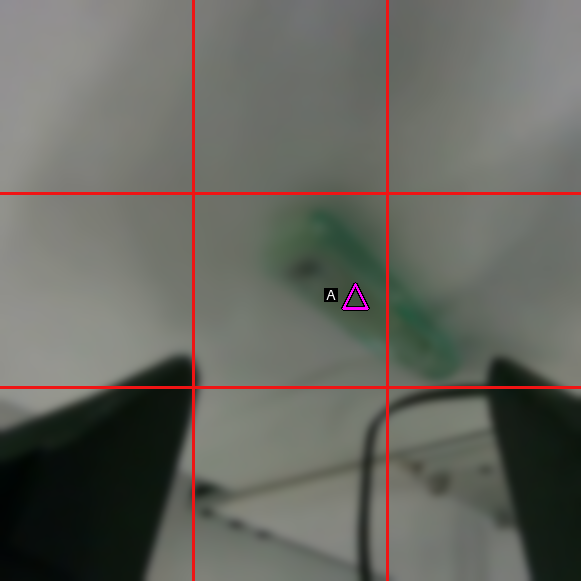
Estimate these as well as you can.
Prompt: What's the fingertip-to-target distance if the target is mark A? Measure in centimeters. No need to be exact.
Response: 2

